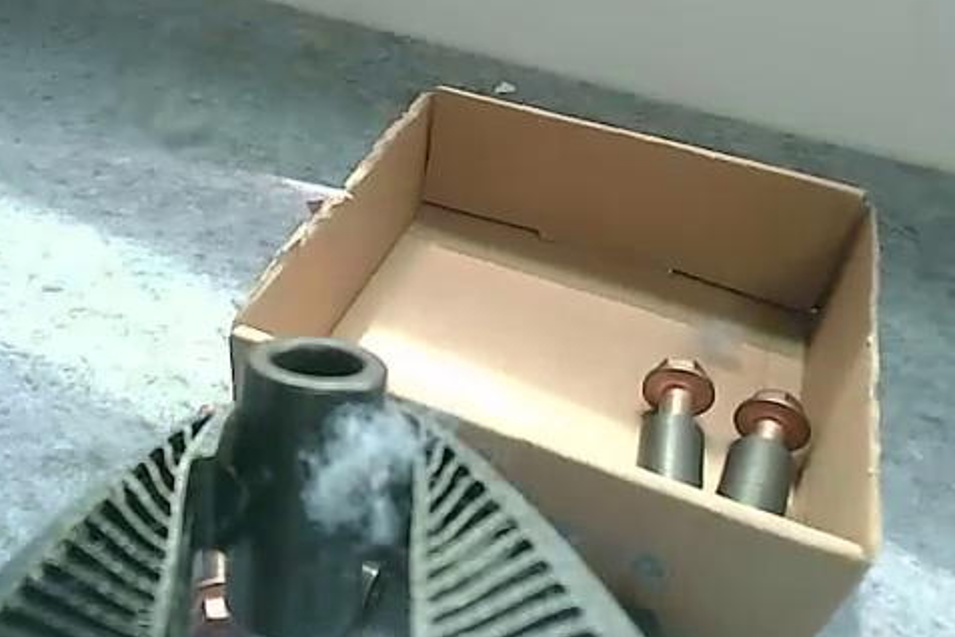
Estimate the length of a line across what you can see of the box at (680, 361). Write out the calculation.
Physical size ≈ 16.9 cm
Edges: (357, 170), (877, 477)
Apparent size = √((877 − 357)² + (477 − 170)²) = 604 px
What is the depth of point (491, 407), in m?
0.280
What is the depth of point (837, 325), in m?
0.281
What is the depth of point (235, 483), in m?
0.112
